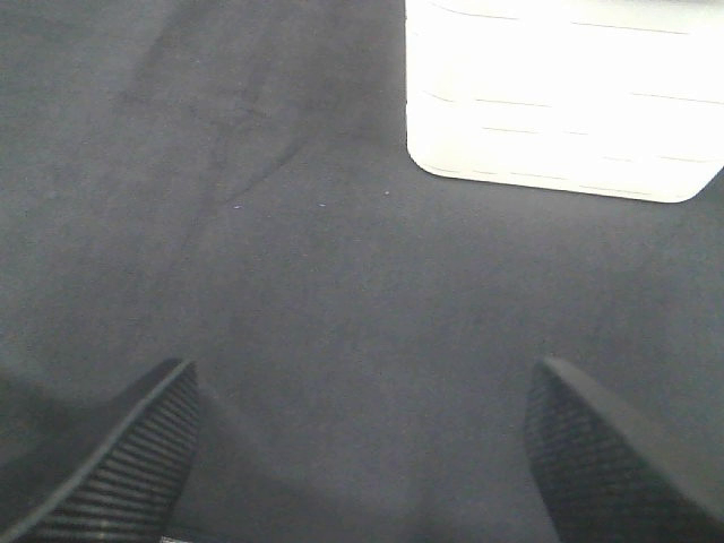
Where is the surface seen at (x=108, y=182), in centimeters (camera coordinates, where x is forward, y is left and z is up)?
(42.3, 18.9, 5.1)

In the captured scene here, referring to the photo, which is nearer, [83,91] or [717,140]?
[717,140]

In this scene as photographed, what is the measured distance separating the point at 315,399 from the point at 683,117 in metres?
0.271

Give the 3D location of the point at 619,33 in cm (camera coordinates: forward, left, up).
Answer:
(29.0, -13.1, 11.0)

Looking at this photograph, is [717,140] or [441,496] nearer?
[441,496]

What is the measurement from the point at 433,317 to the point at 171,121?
26.6 cm

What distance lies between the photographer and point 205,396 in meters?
0.334

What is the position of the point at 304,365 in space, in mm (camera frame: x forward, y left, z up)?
(344, 35, -70)

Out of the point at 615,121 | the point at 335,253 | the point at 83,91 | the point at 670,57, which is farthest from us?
the point at 83,91

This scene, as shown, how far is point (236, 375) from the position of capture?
0.341 metres

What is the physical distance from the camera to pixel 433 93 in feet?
1.161

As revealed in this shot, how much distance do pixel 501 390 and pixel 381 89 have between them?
0.883 feet

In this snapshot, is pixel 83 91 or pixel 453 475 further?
pixel 83 91

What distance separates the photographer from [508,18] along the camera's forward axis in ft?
0.963

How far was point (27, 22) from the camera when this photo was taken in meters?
0.531

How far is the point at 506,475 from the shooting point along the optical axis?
0.309m

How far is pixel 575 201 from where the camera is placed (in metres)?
0.410

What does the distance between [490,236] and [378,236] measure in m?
0.078

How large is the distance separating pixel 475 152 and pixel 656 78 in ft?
0.383

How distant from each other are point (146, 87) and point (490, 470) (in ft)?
1.304

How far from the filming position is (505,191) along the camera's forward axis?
0.416 m

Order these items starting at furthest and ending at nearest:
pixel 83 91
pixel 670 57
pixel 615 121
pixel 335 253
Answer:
1. pixel 83 91
2. pixel 335 253
3. pixel 615 121
4. pixel 670 57

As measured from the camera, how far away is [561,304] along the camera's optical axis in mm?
365
